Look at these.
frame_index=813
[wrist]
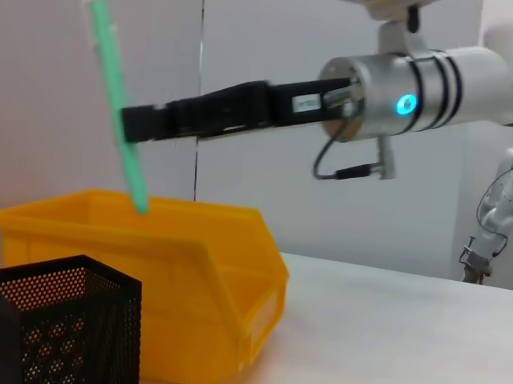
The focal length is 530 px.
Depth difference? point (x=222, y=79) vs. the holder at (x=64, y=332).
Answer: 534 mm
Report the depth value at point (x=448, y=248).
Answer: 786 mm
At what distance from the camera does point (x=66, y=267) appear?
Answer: 356 mm
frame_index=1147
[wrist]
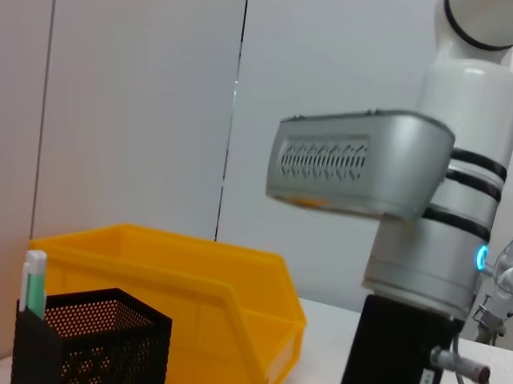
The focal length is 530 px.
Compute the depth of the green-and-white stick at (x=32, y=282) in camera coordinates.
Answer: 322 mm
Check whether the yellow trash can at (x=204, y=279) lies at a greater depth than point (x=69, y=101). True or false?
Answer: false
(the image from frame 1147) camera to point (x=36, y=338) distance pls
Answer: 314 mm
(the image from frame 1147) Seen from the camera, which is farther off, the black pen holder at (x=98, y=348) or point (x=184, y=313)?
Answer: point (x=184, y=313)
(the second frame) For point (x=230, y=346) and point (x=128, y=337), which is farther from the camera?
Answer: point (x=230, y=346)
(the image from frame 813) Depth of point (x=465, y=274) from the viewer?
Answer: 1934 mm
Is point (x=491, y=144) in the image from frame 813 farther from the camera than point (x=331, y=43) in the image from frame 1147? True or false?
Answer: true
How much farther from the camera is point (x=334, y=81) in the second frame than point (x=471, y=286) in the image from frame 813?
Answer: 115 mm
